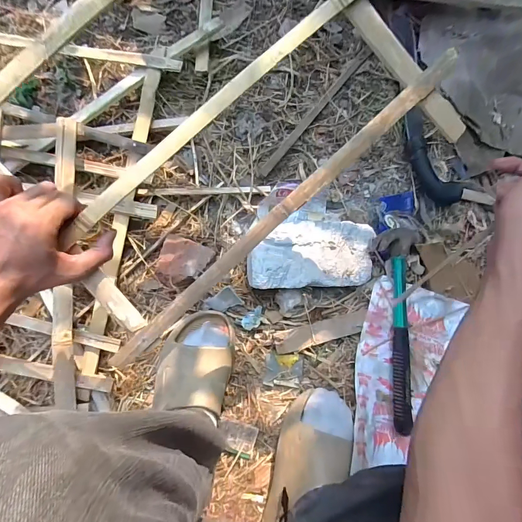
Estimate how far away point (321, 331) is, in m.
0.539
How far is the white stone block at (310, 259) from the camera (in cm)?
53.5
